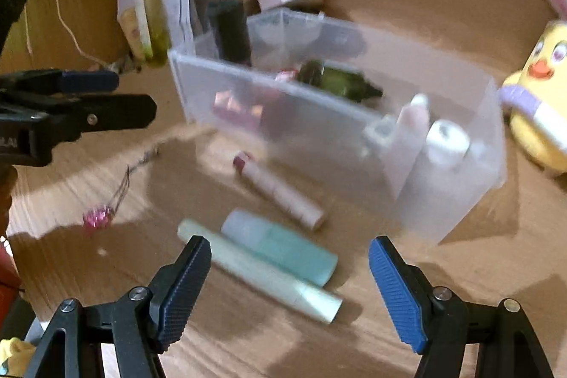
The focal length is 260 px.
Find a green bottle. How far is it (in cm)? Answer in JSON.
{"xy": [152, 25], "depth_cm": 30.8}
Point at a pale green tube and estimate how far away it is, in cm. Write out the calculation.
Position in the image: (277, 284)
Opposite edges: (249, 285), (263, 259)
Apparent size = √((263 − 249)² + (285 − 259)²) = 30 px
Real size ≈ 1.6 cm
Distance = focal length × real size / apparent size = 260 × 1.6 / 30 = 13.9 cm
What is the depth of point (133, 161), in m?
0.212
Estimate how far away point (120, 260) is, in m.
0.147
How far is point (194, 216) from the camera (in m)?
0.174
